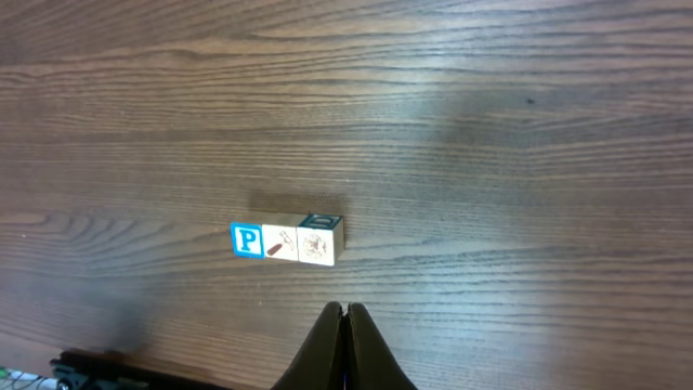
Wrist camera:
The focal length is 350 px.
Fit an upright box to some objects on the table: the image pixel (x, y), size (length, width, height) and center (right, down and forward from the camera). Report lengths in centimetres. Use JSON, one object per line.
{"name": "wooden alphabet block", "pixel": [321, 237], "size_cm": [3.2, 3.1, 3.0], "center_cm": [-1.8, 3.5, 28.7]}

